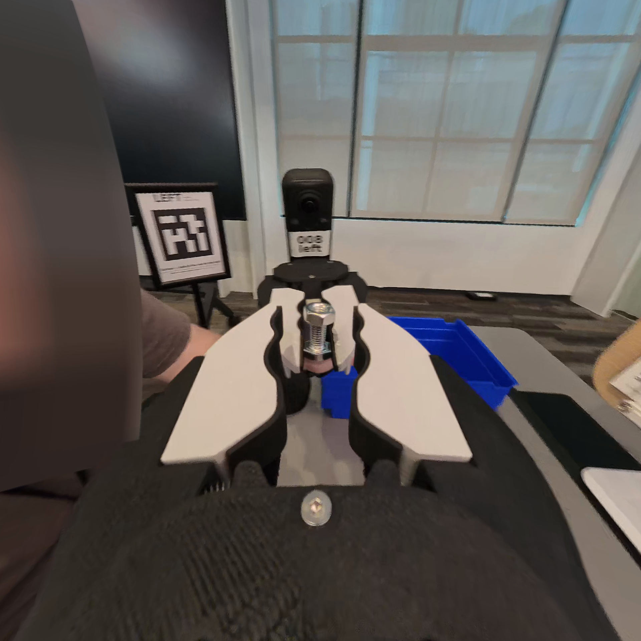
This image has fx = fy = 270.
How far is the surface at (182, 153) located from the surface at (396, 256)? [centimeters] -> ~219.3 cm
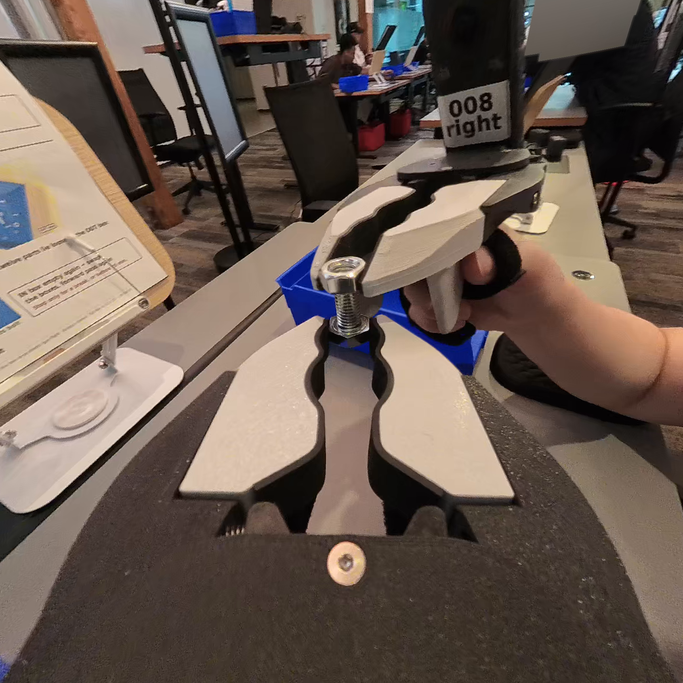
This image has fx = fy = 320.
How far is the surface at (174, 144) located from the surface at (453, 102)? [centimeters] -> ~351.0 cm
